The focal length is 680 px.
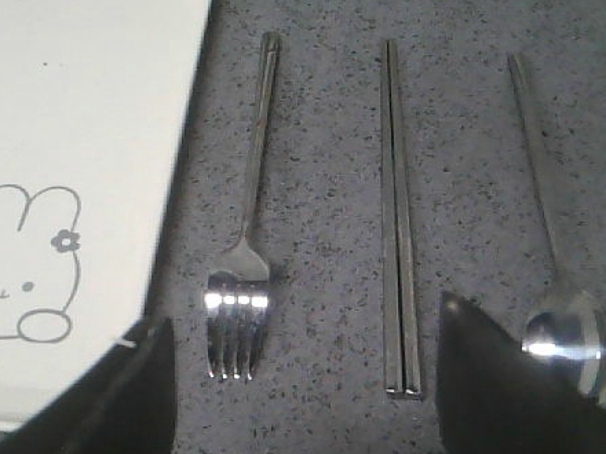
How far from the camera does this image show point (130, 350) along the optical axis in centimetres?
10.0

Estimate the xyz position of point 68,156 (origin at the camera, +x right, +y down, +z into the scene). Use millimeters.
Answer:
(-108, -33, 311)

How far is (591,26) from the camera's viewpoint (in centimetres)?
36.2

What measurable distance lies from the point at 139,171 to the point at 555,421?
254 millimetres

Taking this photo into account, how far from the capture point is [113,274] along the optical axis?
0.281 metres

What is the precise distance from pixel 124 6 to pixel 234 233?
0.157 meters

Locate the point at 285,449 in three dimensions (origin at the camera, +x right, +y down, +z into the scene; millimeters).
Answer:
(-6, 79, 249)

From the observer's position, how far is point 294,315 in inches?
10.82

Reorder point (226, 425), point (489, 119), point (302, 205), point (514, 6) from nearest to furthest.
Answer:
1. point (226, 425)
2. point (302, 205)
3. point (489, 119)
4. point (514, 6)

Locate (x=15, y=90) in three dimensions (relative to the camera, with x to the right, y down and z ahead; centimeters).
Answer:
(-14.2, -6.8, 33.1)

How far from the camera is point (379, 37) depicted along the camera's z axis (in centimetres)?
35.6

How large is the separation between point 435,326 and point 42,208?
175 mm

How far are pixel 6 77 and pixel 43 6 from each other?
53 millimetres

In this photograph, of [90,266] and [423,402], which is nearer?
[423,402]

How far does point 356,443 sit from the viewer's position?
0.250 meters

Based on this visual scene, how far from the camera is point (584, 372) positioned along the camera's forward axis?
0.265m

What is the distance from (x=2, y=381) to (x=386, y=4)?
0.869 ft

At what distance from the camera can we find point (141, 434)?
0.096 metres

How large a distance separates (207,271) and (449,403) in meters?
0.184

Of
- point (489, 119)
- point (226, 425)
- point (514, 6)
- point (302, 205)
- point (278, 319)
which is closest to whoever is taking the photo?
point (226, 425)

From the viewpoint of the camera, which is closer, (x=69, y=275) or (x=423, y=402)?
(x=423, y=402)

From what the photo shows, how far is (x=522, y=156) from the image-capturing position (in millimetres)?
317

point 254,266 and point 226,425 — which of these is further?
point 254,266
